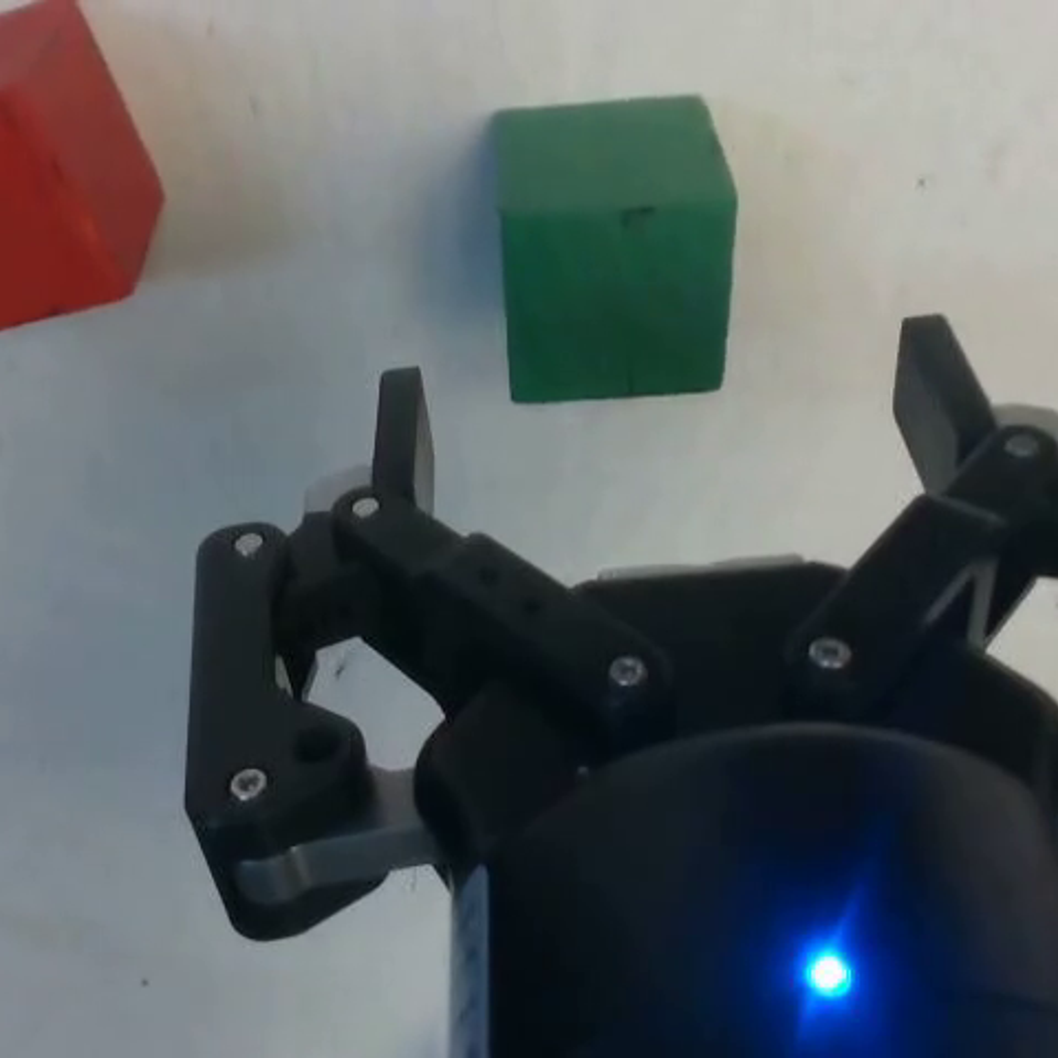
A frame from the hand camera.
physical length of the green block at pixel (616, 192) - 6.8 cm
